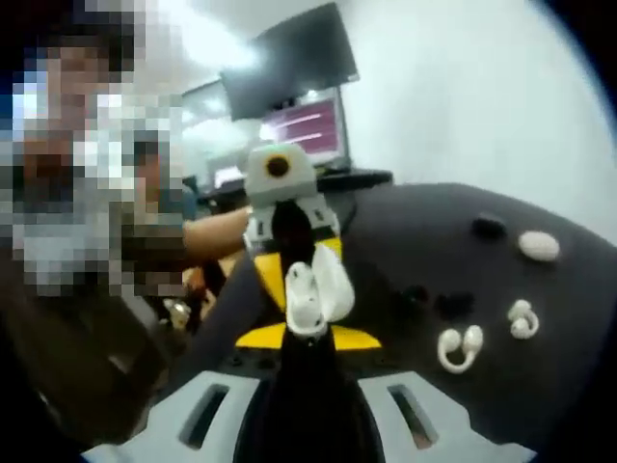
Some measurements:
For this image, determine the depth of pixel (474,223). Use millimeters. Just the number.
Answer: 227
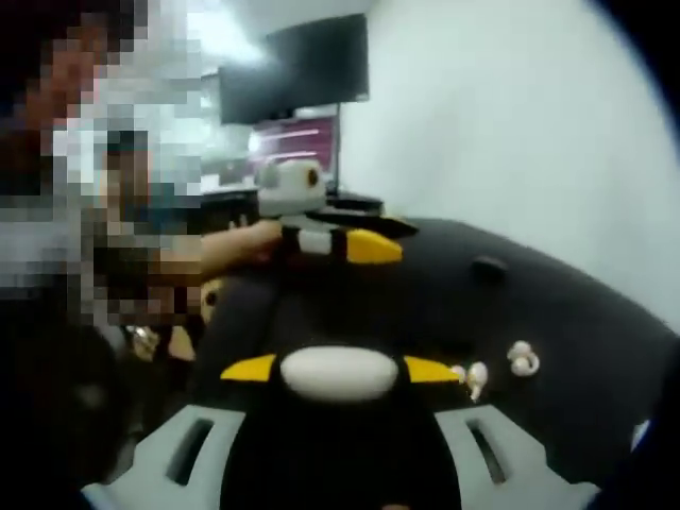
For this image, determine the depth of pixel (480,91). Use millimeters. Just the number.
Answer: 483
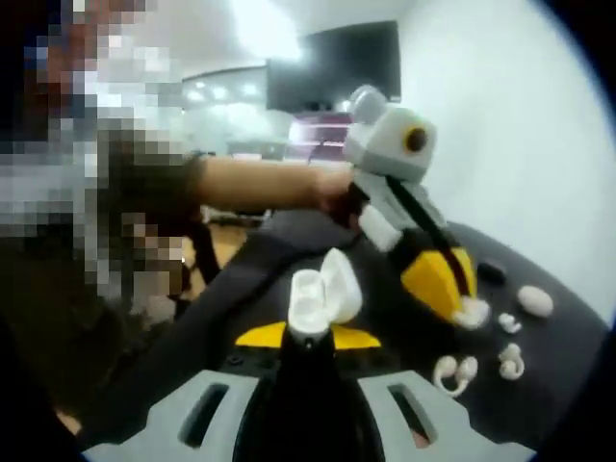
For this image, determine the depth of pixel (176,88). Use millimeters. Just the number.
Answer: 1990
